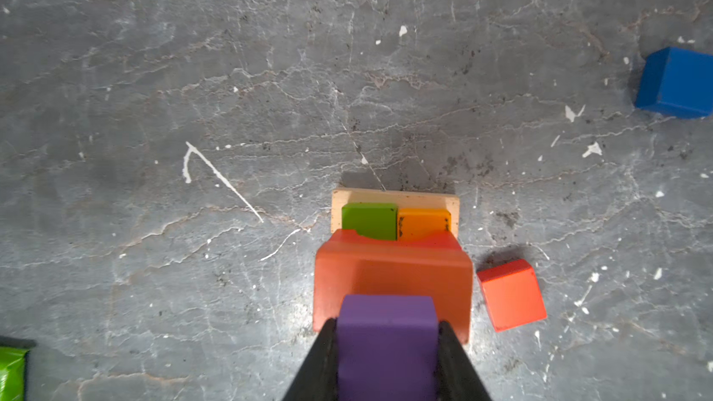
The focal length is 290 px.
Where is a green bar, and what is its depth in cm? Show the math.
Position in the image: (369, 218)
Opposite edges: (342, 221), (396, 221)
Size in pixels = 396 - 342 = 54 px
True size ≈ 2.9 cm
Distance = focal length × true size / size in pixels = 290 × 2.9 / 54 = 15.6 cm
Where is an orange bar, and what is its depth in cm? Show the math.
Position in the image: (360, 264)
Opposite edges: (314, 277), (472, 288)
Size in pixels = √((472 - 314)² + (288 - 277)²) = 158 px
True size ≈ 5.9 cm
Distance = focal length × true size / size in pixels = 290 × 5.9 / 158 = 10.8 cm
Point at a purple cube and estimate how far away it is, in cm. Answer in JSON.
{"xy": [386, 326], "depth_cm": 8.4}
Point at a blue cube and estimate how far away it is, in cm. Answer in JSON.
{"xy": [683, 75], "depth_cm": 15.2}
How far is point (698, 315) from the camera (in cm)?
17.2
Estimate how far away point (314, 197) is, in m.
0.18
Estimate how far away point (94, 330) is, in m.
0.20
